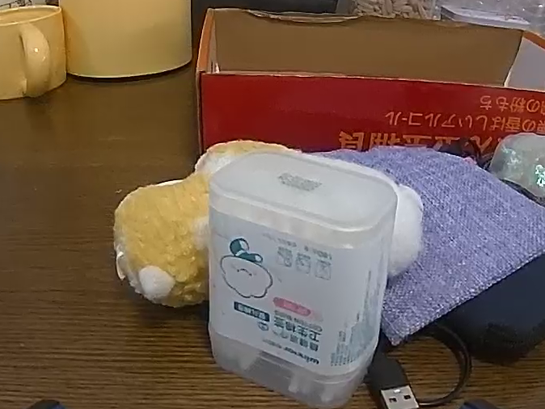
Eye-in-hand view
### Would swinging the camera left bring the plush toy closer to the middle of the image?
yes

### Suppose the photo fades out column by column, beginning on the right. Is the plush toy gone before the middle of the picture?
no

